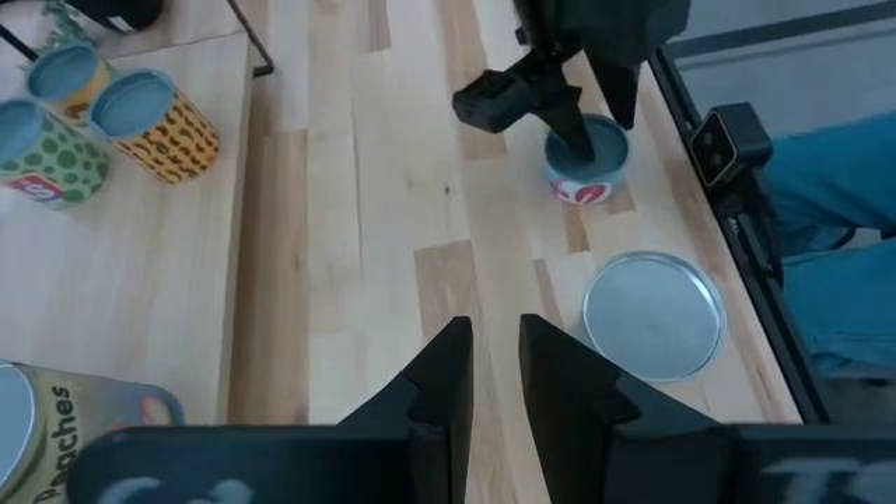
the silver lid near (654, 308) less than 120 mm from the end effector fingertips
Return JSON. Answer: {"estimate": false}
